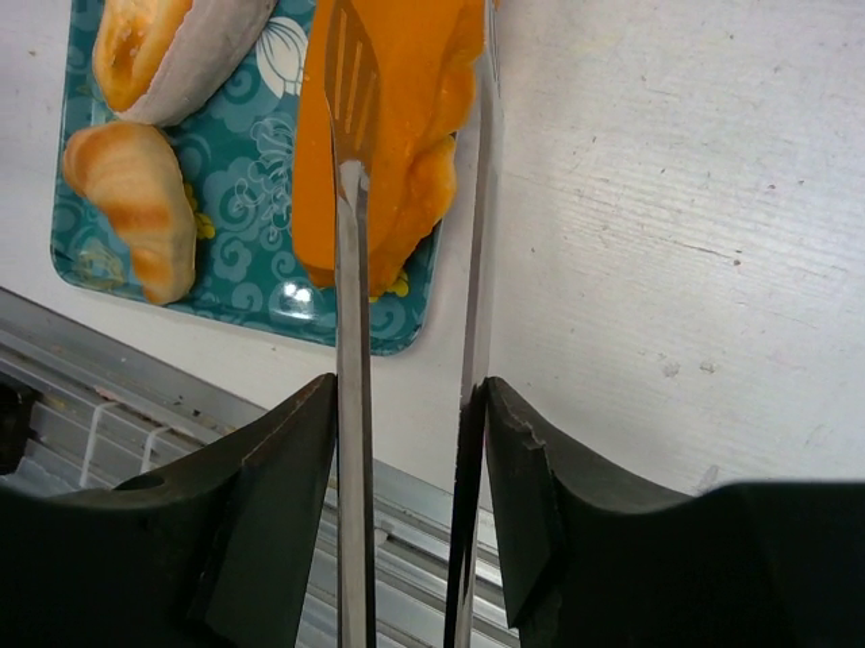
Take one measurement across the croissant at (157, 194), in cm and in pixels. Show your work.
Real span ~ 4.4 cm
Endpoints: (112, 225), (182, 178)
Span in pixels = sqrt((182 - 112)**2 + (225 - 178)**2) = 84 px
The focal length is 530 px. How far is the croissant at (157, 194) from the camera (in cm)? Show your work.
Depth = focal length * real span / span in pixels = 530 * 4.4 / 84 = 27.8 cm
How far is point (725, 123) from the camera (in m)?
0.23
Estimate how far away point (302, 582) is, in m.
0.11
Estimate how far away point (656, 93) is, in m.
0.24
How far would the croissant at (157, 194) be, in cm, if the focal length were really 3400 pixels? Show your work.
Depth = focal length * real span / span in pixels = 3400 * 4.4 / 84 = 178.1 cm
